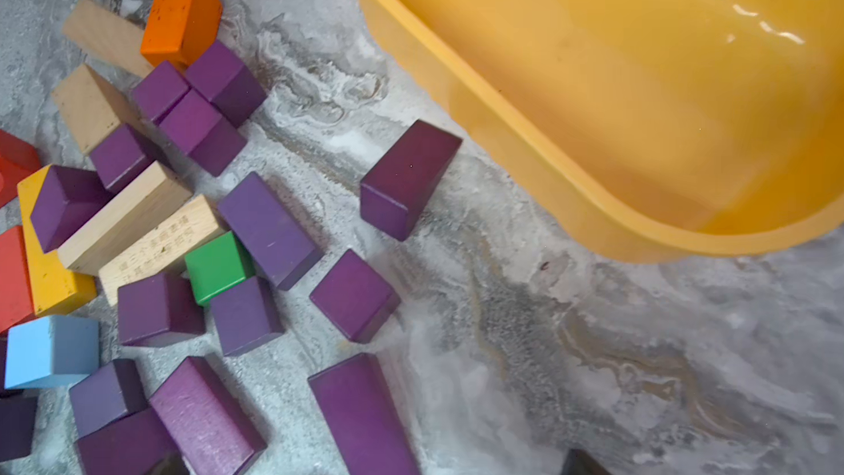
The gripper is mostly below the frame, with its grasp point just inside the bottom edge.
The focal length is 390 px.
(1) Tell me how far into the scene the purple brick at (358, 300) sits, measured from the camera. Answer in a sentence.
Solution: I'd say 17.6 centimetres.
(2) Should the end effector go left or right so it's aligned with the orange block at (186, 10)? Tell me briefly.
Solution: Left!
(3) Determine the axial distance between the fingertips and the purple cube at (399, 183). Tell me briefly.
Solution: Approx. 12.6 centimetres.
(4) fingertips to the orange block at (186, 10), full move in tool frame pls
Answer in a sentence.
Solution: It's 11.6 centimetres left, 10.8 centimetres up and 21.7 centimetres forward in the gripper's frame.
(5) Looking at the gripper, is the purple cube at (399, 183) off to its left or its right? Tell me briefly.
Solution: right
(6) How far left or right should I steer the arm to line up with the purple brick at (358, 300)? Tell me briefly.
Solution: Estimate: 0.5 centimetres left.
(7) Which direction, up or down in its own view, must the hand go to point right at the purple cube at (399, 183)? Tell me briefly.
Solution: In the picture, up.
